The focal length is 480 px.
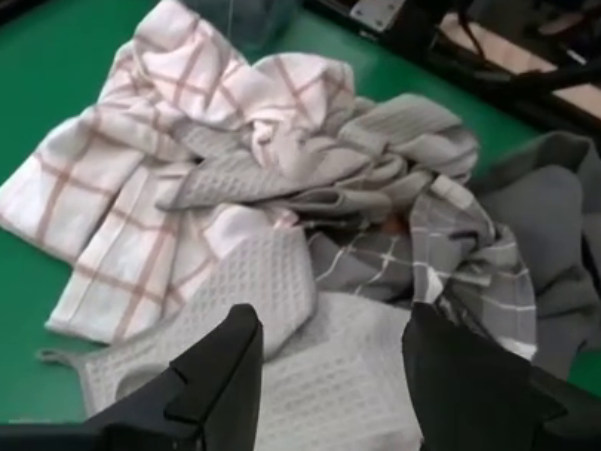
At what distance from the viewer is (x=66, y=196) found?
0.353 metres

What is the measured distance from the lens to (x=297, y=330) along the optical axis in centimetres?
29.2

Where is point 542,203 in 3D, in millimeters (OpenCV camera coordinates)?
(217, -19, 437)

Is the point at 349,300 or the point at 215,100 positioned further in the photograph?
the point at 215,100

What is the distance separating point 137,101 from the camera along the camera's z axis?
44.1 centimetres

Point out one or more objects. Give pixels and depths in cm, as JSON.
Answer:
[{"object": "light grey towel", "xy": [297, 344], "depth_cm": 28.9}]

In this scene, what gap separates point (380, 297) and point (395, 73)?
0.389 metres

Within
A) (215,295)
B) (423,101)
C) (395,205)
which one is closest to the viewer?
(215,295)

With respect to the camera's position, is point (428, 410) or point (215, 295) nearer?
point (428, 410)

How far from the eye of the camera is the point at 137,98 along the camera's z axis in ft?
1.468

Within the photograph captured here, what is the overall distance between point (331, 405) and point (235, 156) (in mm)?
219

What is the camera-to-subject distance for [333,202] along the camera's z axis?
366 mm

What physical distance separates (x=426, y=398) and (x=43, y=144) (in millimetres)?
358

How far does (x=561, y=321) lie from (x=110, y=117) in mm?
410

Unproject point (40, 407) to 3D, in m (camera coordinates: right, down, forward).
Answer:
(-0.172, 0.120, 0.306)

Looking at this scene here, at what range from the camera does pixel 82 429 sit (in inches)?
1.35

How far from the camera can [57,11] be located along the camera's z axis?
52.6 cm

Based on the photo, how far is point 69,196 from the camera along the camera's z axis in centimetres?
35.4
